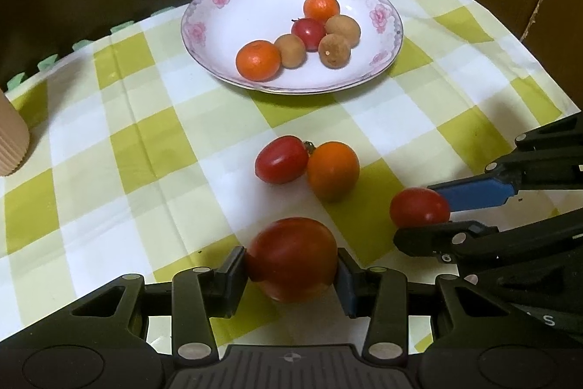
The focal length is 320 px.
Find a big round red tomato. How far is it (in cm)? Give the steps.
Position in the image: (291, 258)
Opposite edges: (245, 259), (337, 259)
Span in the image = 337 - 245 = 92 px
Physical span ~ 3.9 cm
Depth = focal length * physical span / span in the image = 320 * 3.9 / 92 = 13.6 cm
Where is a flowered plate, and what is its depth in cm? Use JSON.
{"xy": [257, 3], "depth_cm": 27.9}
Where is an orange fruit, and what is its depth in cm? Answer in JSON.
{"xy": [257, 60], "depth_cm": 21.7}
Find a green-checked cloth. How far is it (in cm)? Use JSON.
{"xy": [137, 175], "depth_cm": 20.3}
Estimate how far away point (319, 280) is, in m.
0.130
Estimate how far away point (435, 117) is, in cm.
23.7
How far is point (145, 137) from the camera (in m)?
0.218
